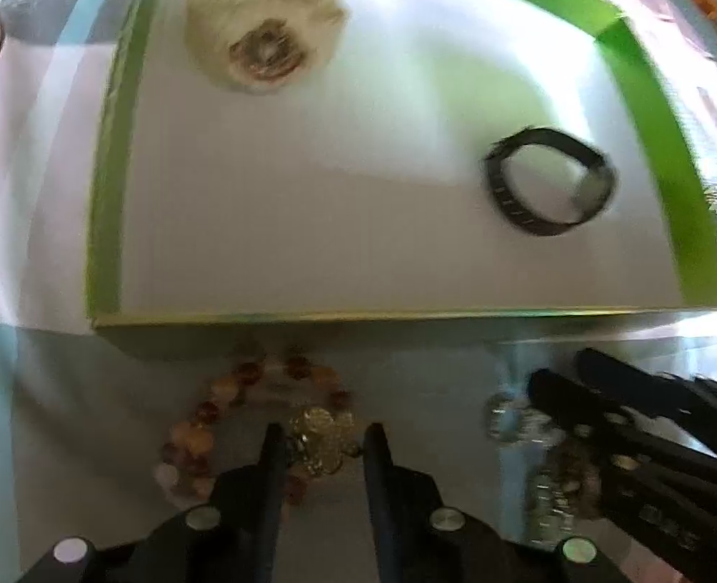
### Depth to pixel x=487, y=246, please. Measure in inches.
7.7

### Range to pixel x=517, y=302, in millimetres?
195

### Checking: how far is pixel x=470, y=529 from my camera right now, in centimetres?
7.3

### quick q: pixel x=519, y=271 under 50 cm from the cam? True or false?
true

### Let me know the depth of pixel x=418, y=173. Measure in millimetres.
190

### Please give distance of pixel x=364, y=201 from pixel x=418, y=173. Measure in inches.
1.3

